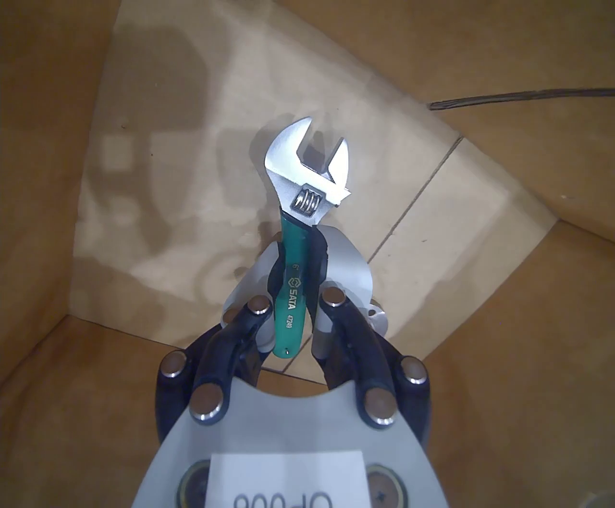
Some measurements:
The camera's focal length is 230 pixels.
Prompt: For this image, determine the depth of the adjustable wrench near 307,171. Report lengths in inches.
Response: It's roughly 4.1 inches from the lens.

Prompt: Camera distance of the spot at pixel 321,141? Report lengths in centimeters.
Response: Approximately 12.3 centimeters.

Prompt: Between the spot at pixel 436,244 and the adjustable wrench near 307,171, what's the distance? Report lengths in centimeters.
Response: Looks like 11.0 centimeters.

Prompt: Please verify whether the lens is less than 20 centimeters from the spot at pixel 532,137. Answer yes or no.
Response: Yes

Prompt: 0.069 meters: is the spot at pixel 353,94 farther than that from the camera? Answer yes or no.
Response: Yes

